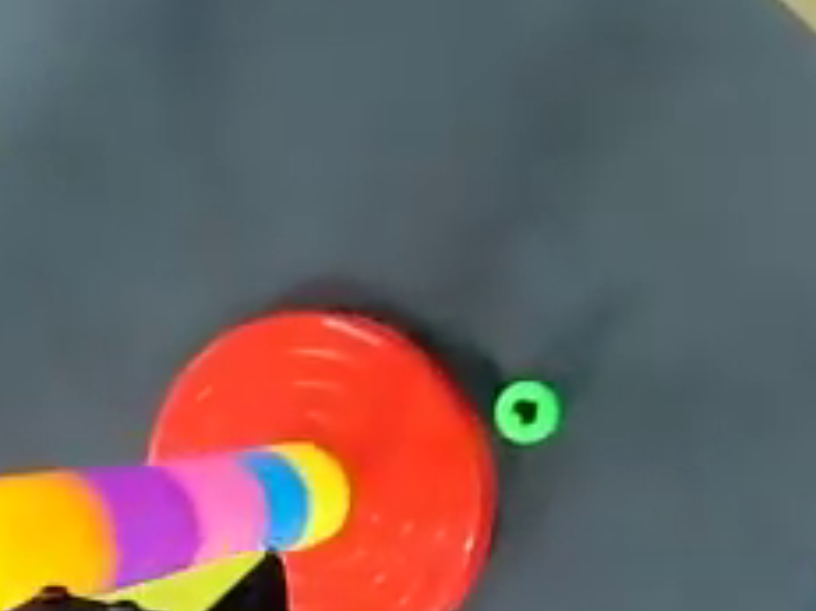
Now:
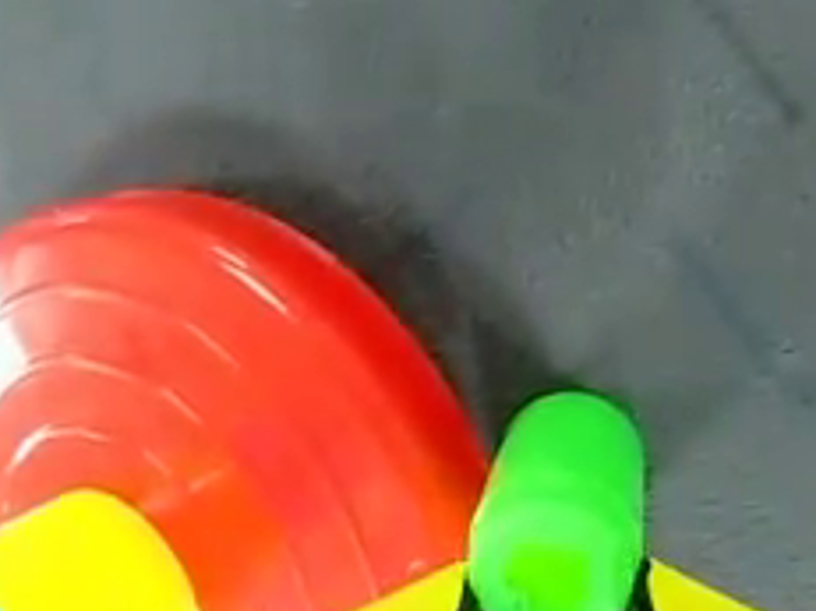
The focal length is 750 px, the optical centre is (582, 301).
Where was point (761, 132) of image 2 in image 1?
[580, 273]
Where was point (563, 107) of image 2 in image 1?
[503, 271]
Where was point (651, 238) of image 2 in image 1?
[542, 318]
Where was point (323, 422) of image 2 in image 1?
[424, 392]
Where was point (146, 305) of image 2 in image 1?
[340, 355]
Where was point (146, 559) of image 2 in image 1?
[338, 467]
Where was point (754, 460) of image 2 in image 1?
[594, 401]
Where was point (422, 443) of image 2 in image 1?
[461, 401]
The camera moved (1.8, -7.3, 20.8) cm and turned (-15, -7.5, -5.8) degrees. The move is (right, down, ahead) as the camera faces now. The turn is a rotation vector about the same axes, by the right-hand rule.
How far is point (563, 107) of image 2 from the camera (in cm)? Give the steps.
Match in image 1: (503, 271)
Lens distortion: small
Corrected for the turn = (503, 271) rotated by (15, 7.5, 5.8) degrees = (614, 65)
Parallax in x = 614 - 563 = 51 px
Pixels from centre = 614 - 582 = 32 px
Depth = (focal length × move right - pixels from centre × move ahead) / parallax = (750 × 1.8 - 32 × 20.8) / 51 = (1350 - 665.6) / 51 = 684.4 / 51 = 13.4 cm
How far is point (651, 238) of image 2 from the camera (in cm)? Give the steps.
Match in image 1: (542, 318)
Lens distortion: small
Corrected for the turn = (542, 318) rotated by (15, 7.5, 5.8) degrees = (650, 119)
Parallax in y = 119 - 238 = -119 px
Pixels from centre = 119 - 301 = -182 px
Depth = (focal length × move down - pixels from centre × move ahead) / parallax = (750 × (-7.3) - (-182) × 20.8) / (-119) = (-5475 - (-3785.6)) / (-119) = -1689.4 / (-119) = 14.2 cm
